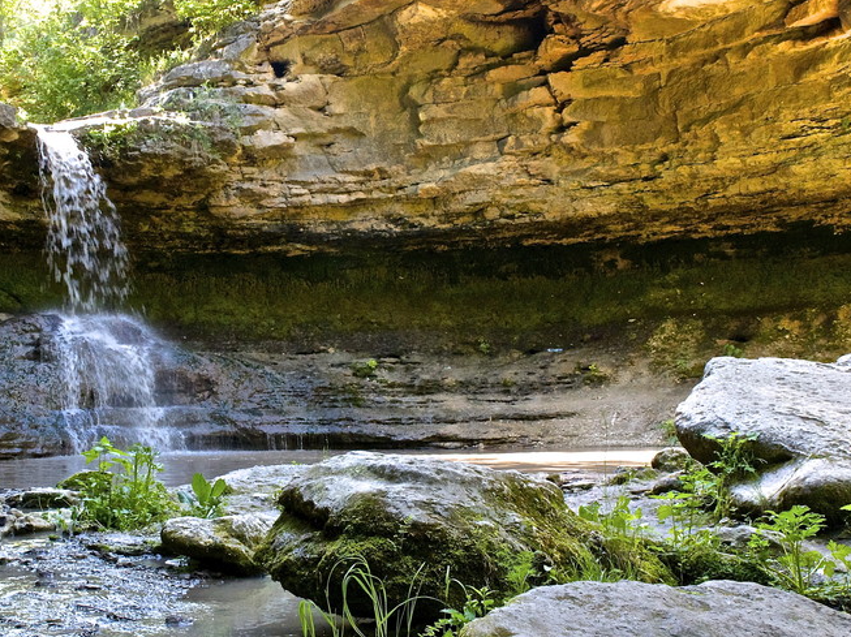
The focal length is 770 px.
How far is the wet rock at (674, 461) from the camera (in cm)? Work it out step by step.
Opposite edges: (650, 464), (689, 454)
Actual size ≈ 33.3 cm
Apparent size = √((689 − 650)² + (464 − 454)²) = 40 px
Depth = focal length × actual size ÷ apparent size = 770 × 33.3 ÷ 40 = 641.0 cm
